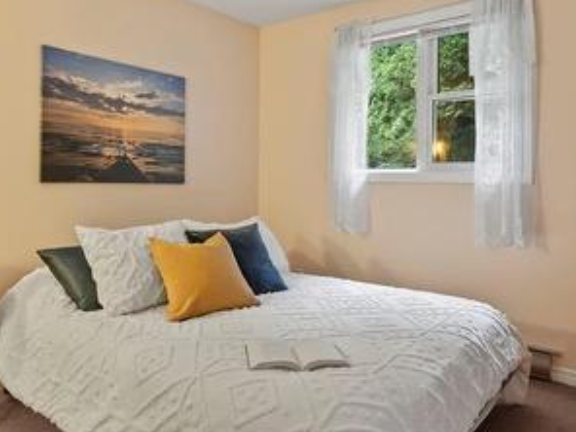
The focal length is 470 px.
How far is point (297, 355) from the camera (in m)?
1.556
